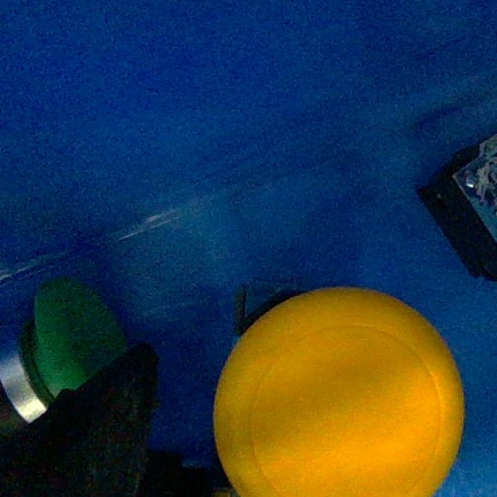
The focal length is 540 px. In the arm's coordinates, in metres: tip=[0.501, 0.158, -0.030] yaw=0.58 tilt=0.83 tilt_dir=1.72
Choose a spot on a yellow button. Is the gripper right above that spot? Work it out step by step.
Yellow button: at (342, 407)
Going straight down, the gripper lands at: (368, 368)
Offset right in the picture ≈ -0.014 m
Offset up in the picture ≈ -0.005 m
Picture right, in the arm's axes = (cos(yaw), sin(yaw)) = (cos(0.58), sin(0.58)) = (0.836, 0.548)
Picture up, in the arm's axes = (-sin(yaw), cos(yaw)) = (-0.548, 0.836)
Move = offset right * picture right + offset up * picture up = -0.014 * (0.836, 0.548) + (-0.005) * (-0.548, 0.836) = (-0.009, -0.012) m
New position = tip + move = (0.501, 0.158) + (-0.009, -0.012) = (0.492, 0.146) m
Length of the move = sqrt((-0.009)^2 + (-0.012)^2) = 0.015 m
Lined up (within 0.02 m)? 0.015 < 0.02, so yes
